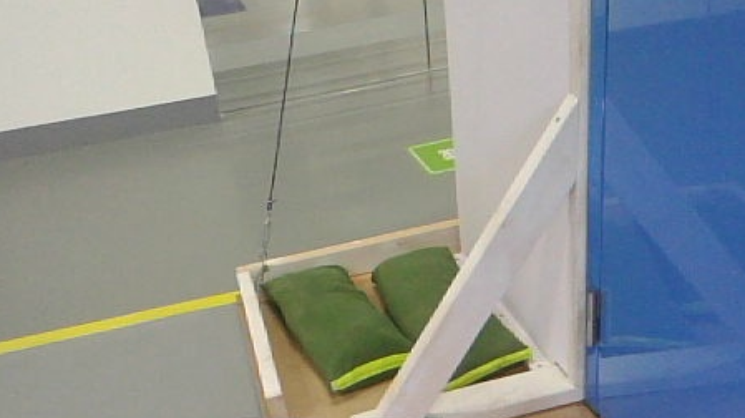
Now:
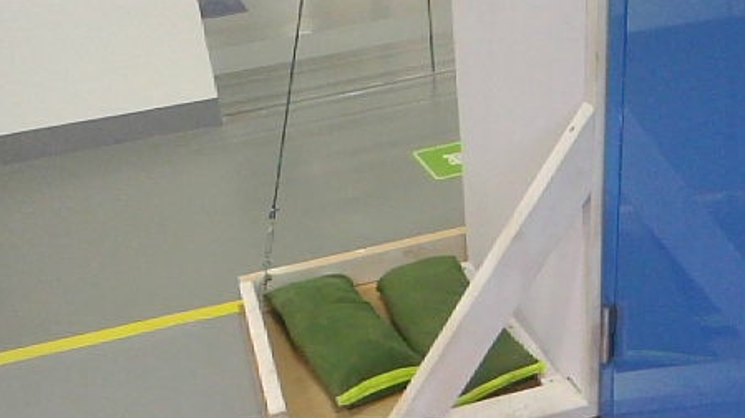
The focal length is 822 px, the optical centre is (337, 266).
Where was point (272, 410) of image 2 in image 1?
[269, 394]
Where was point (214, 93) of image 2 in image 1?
[213, 90]
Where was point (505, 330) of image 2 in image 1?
[493, 317]
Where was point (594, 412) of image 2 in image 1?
[581, 395]
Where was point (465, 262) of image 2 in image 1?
[457, 253]
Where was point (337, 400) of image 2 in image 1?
[332, 385]
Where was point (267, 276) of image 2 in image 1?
[265, 266]
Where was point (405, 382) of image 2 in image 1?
[397, 367]
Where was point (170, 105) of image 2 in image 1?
[169, 101]
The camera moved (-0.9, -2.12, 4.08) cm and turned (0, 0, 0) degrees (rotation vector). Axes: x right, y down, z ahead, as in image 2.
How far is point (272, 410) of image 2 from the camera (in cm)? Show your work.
Match in image 1: (269, 394)
Lens distortion: small
Without the rotation = (269, 394) rotated by (0, 0, 0) degrees = (269, 394)
Disparity in y = 394 − 410 = -16 px
Pixels from centre = 394 − 266 = 128 px
Depth = (focal length × move down − pixels from centre × move ahead) / disparity = (822 × (-2.12) − 128 × 4.08) / (-16) = (-1742.64 − 522.24) / (-16) = -2264.88 / (-16) = 141.6 cm
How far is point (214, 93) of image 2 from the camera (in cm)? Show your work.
Match in image 1: (213, 90)
Lens distortion: small
Without the rotation = (213, 90) rotated by (0, 0, 0) degrees = (213, 90)
Disparity in y = 90 − 93 = -3 px, too small to triangulate
Estimated depth ≈ 316.2 cm
